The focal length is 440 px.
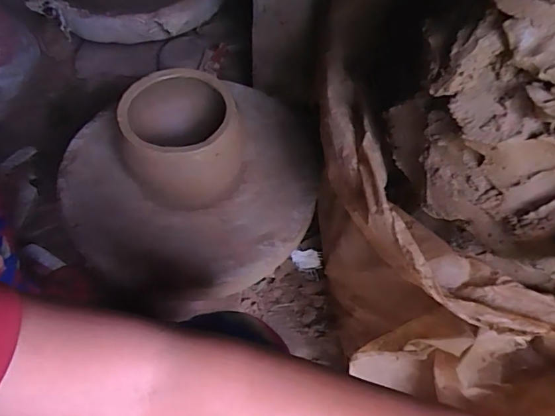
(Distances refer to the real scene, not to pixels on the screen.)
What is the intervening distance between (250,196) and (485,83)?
1.136ft

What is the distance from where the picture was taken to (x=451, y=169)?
353 millimetres

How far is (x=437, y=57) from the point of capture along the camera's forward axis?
31.6 cm

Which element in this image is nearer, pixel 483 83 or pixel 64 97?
pixel 483 83

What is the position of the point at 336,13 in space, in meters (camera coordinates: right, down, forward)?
(0.070, -0.233, 0.526)

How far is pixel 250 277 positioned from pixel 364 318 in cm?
17.3

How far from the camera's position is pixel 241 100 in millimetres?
659

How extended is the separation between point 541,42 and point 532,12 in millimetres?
26

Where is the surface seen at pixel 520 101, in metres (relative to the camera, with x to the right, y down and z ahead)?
(0.166, -0.073, 0.301)

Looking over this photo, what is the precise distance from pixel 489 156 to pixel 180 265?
1.191 feet

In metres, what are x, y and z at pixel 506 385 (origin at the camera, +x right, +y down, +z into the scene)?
(0.213, 0.165, 0.409)

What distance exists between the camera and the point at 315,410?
0.243m

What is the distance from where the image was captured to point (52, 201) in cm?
87.8

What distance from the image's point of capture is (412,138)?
0.380 meters

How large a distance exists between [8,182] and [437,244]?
82.7 cm

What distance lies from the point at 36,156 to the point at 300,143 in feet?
2.079

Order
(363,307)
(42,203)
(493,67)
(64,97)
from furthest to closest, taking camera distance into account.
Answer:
(64,97), (42,203), (363,307), (493,67)

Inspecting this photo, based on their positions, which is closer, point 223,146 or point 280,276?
point 223,146

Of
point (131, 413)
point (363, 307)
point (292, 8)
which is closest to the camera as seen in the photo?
point (131, 413)

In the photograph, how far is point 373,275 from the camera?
1.789ft

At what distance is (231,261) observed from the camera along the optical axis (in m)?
0.540

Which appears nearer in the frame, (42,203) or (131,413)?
(131,413)

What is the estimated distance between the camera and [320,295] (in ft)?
2.273
